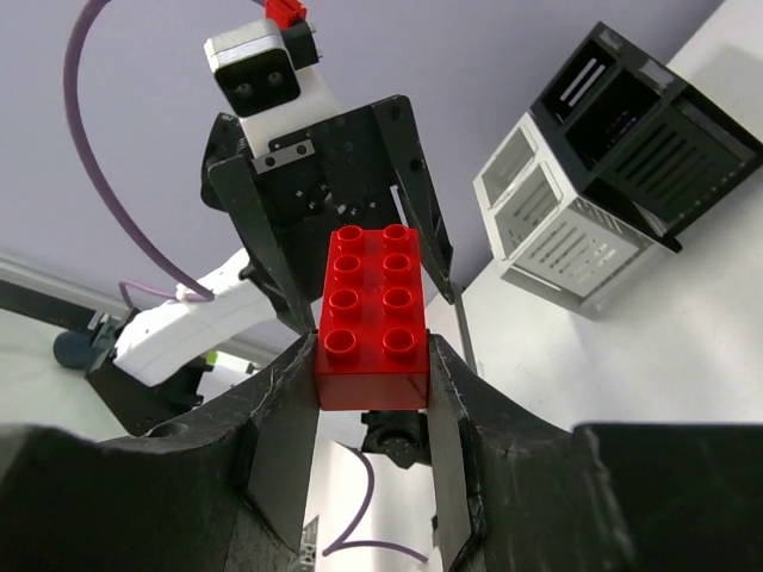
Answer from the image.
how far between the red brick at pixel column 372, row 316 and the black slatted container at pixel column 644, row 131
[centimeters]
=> approximately 33.2 centimeters
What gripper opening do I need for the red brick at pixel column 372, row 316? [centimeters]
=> approximately 3.1 centimeters
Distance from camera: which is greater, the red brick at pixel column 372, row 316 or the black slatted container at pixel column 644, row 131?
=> the black slatted container
